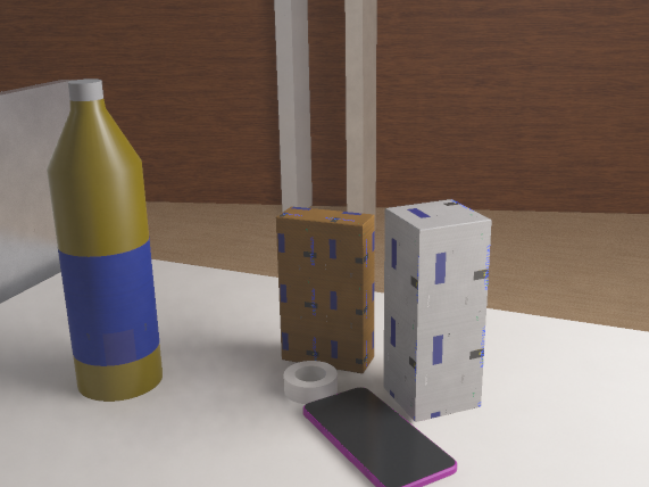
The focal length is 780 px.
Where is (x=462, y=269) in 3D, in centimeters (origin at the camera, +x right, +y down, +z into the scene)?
(12.3, 2.3, 69.5)

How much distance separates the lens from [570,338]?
888 mm

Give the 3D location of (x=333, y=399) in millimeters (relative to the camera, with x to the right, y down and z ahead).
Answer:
(9, 152, 756)

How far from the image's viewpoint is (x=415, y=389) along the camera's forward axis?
0.719 metres

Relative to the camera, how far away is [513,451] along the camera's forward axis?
2.252 ft

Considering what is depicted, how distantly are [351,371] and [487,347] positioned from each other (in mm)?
161

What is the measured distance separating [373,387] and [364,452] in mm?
124

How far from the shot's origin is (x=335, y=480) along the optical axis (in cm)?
65.1

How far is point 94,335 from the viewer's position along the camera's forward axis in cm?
75.1

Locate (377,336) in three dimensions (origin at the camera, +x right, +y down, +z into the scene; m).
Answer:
(0.062, 0.108, 0.901)

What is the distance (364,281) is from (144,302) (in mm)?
220

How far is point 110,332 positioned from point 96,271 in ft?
0.213

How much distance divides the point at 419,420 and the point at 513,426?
86mm

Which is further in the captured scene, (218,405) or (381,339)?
(381,339)

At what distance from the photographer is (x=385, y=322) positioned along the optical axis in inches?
30.02

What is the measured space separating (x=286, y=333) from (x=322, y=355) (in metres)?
0.045

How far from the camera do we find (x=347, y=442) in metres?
0.689

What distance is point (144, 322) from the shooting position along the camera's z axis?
30.30 inches

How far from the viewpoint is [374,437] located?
69.5 cm

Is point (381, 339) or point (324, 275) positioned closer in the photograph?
point (324, 275)

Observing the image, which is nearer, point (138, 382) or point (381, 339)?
point (138, 382)
